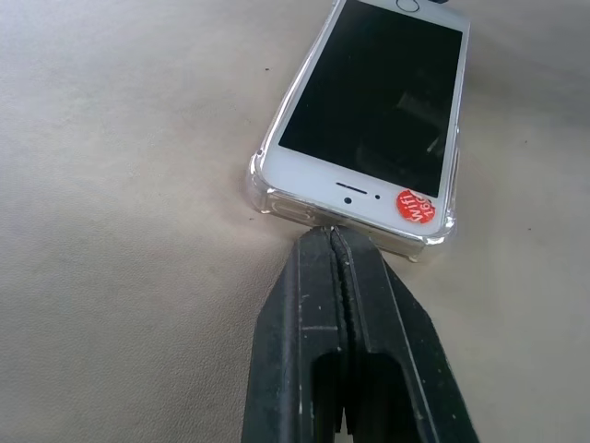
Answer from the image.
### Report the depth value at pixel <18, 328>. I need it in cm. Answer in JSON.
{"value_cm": 8.5}

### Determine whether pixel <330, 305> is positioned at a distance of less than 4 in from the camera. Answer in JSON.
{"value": true}

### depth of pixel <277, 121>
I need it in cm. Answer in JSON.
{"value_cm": 11.4}

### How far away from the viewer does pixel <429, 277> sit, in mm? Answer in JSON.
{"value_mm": 109}

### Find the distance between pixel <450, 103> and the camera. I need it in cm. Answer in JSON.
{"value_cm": 13.1}

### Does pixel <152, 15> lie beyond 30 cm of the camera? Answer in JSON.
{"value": false}

